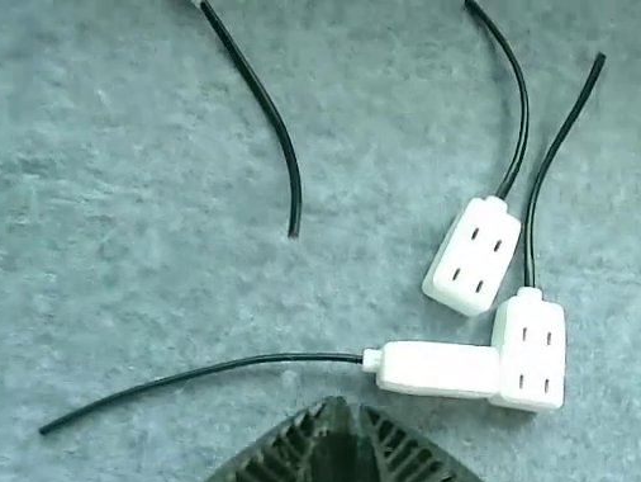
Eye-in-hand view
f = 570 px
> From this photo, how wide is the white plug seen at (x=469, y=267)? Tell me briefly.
About 1.2 inches.
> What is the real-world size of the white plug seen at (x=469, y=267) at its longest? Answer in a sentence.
It's about 2.3 inches long.
